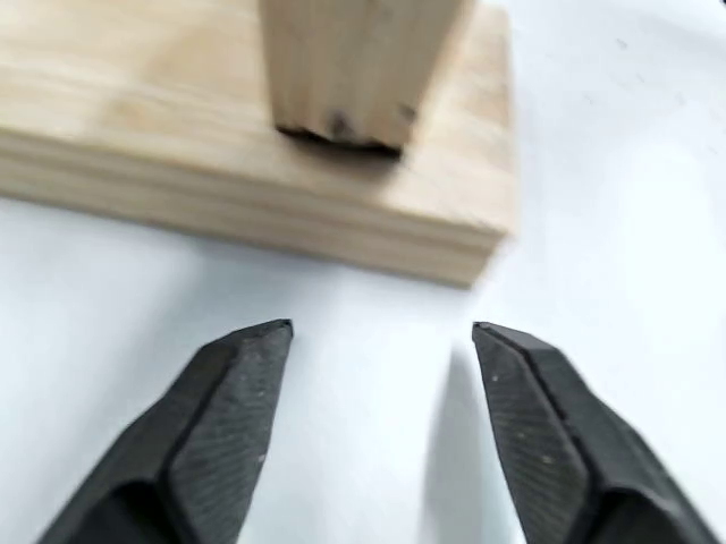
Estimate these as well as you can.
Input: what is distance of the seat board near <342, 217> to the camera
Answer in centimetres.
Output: Somewhere near 10.3 centimetres.
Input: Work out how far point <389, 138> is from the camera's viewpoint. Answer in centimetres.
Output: Point <389, 138> sits about 9.6 centimetres away.
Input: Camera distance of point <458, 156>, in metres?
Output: Somewhere near 0.110 metres.
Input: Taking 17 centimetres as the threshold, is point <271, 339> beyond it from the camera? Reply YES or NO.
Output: NO.
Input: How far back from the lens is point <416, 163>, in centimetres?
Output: The camera is 10.6 centimetres from point <416, 163>.
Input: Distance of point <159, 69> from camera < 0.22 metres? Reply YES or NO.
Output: YES.
